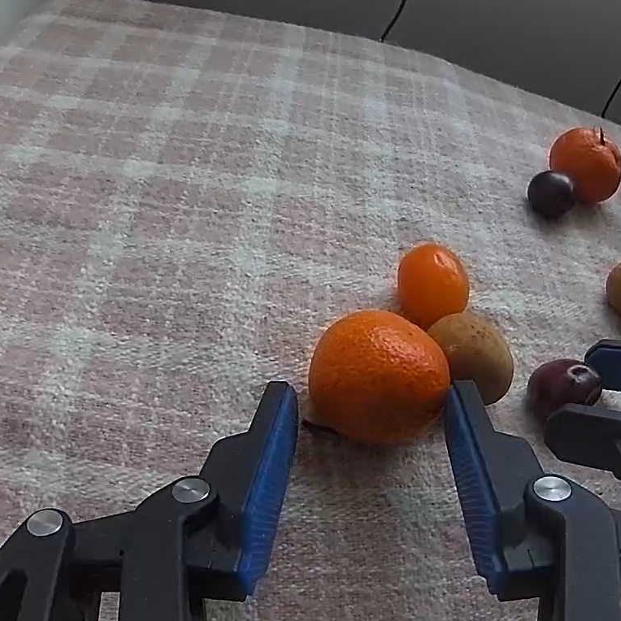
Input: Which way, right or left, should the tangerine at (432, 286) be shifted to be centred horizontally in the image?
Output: left
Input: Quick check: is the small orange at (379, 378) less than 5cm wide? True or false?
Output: true
